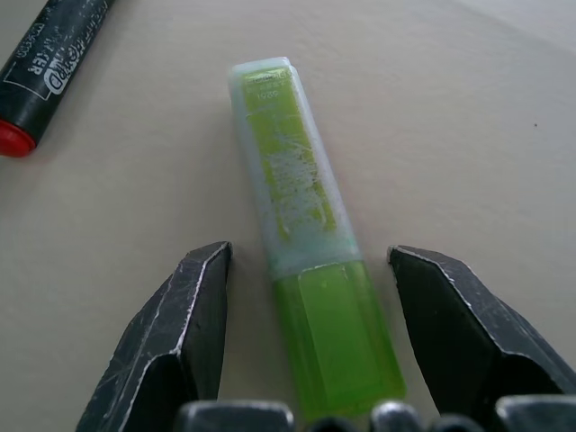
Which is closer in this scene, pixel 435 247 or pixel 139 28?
pixel 435 247

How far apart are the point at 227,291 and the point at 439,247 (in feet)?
0.205

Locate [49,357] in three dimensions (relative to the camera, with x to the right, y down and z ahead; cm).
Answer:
(-6.0, 3.6, 9.0)

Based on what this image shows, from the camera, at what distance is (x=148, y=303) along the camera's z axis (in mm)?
68

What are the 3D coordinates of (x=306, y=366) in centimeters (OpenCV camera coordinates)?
(0.5, 3.5, 8.1)

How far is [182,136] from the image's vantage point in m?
0.121

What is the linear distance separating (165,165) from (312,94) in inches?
2.27

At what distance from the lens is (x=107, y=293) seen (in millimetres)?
97

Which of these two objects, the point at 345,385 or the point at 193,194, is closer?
the point at 345,385

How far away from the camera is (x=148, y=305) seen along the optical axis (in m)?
0.068

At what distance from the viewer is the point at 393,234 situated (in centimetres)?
10.5

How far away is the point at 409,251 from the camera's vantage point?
0.309 ft

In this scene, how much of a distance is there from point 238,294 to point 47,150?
0.081m

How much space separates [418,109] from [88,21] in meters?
0.127

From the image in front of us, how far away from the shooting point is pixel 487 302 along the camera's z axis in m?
0.067

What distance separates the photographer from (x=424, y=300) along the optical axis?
0.084 meters
